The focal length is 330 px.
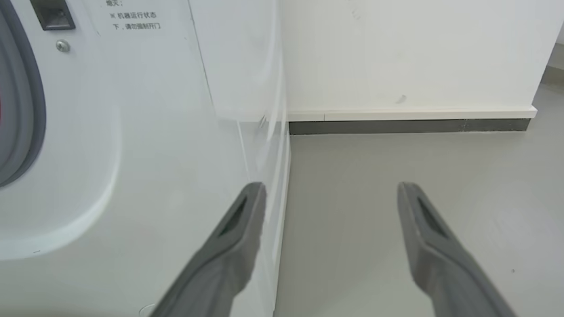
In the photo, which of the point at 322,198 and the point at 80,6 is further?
the point at 322,198

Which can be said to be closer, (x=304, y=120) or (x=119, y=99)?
(x=119, y=99)

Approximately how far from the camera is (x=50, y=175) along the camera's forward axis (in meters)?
0.344

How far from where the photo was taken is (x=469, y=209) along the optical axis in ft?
2.255

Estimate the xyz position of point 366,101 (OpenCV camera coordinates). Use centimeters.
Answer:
(23.3, -16.0, 91.0)

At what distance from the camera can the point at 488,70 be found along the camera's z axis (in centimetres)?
81.6

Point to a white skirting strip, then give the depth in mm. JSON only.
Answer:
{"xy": [409, 114], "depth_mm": 900}

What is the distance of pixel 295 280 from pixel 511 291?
38.3cm

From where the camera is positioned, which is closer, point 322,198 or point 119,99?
point 119,99

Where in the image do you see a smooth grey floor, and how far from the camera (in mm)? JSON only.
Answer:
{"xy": [539, 238], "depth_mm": 604}

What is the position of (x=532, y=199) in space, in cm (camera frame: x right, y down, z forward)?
(56.8, 9.2, 68.7)

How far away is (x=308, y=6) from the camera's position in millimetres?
788

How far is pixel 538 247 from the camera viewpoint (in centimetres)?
58.7

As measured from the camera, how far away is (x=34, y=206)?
1.222 ft

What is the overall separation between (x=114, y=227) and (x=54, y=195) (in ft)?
0.228

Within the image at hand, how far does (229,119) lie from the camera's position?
0.971 feet

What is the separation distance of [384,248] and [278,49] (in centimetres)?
46.1

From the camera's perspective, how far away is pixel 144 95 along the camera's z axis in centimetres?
25.5

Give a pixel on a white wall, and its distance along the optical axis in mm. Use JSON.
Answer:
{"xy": [437, 22], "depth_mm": 765}

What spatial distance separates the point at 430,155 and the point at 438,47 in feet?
0.901
